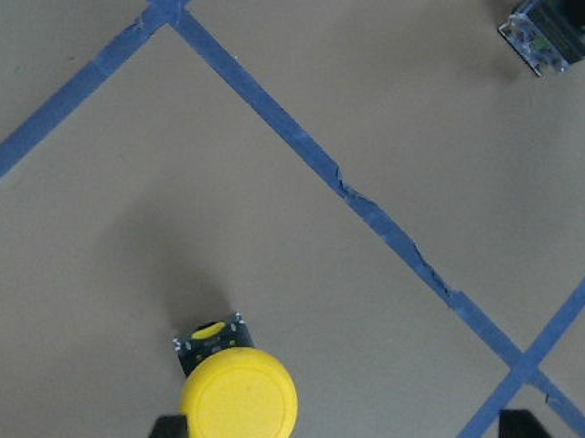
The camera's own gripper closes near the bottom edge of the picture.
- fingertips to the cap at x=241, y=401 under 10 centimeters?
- yes
